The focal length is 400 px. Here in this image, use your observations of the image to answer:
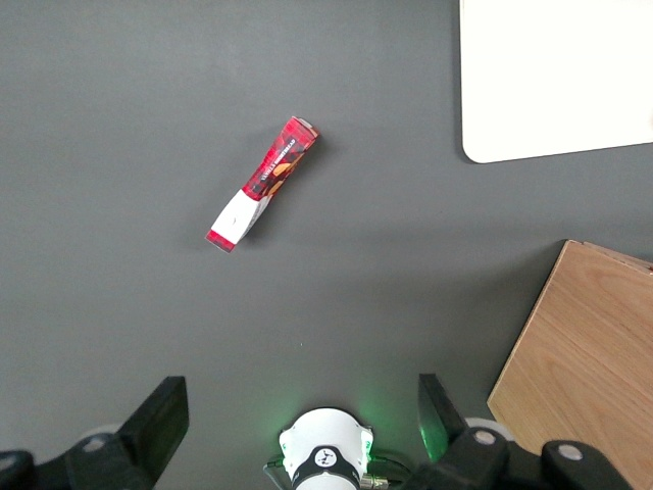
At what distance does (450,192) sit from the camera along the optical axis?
65.3 centimetres

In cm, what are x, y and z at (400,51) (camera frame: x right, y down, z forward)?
(10.5, -29.4, 58.2)

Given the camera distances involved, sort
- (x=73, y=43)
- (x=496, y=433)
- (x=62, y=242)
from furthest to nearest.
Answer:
(x=62, y=242)
(x=73, y=43)
(x=496, y=433)

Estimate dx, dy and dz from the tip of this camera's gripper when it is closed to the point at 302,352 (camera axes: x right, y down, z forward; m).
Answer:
(-0.039, 0.141, 0.587)

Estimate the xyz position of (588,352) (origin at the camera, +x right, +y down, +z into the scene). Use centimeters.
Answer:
(39.4, 15.6, 59.8)

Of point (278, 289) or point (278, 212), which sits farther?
point (278, 289)

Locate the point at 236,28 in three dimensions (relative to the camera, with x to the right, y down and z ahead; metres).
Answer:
(-0.135, -0.321, 0.569)

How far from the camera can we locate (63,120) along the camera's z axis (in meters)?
0.61

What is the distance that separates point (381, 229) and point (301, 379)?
336 millimetres

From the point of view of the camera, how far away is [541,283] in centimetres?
71.3

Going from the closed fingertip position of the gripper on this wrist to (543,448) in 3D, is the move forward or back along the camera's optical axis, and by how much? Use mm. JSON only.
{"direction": "back", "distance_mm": 63}

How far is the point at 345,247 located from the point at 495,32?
1.292ft

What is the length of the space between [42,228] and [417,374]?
72.3 cm

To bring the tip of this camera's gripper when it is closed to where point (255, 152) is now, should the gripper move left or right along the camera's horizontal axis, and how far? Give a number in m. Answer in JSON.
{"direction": "left", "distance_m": 0.105}

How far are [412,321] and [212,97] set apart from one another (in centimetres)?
50.9

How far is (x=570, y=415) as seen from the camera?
1.995 feet

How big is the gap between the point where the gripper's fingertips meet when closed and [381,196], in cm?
51.7

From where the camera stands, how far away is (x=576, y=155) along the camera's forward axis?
0.64 metres

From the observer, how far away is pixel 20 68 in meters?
0.58

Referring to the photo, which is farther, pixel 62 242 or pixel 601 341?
pixel 62 242

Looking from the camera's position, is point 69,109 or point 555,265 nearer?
point 69,109

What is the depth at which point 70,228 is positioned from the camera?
664 millimetres

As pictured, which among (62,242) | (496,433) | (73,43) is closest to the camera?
(496,433)

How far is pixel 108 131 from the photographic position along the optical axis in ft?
2.01

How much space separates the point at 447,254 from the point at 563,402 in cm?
29.6

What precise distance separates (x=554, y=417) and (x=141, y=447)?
70.5 cm

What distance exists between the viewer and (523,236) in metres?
0.68
